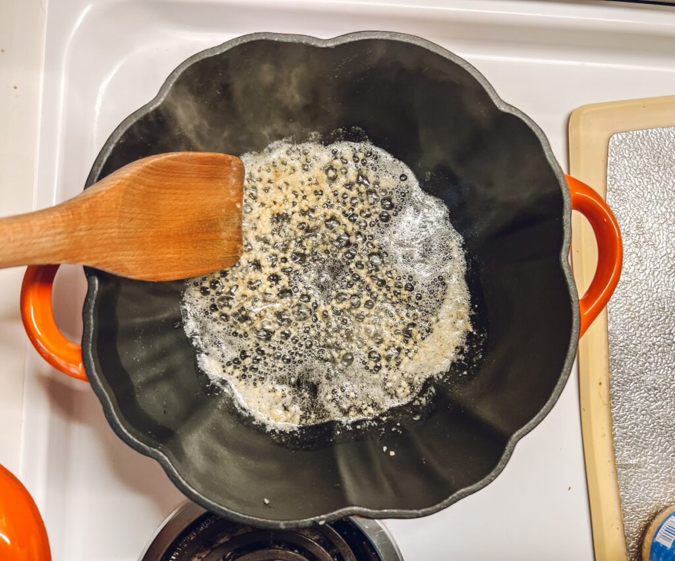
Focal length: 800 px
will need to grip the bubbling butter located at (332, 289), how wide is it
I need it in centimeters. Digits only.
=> 17.1
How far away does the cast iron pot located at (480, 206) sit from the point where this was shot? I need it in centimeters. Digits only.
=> 44.9
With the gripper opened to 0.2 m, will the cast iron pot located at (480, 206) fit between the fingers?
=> No.
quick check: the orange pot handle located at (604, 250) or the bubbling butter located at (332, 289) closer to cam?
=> orange pot handle
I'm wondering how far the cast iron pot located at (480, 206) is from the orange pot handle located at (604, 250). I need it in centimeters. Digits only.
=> 8.2
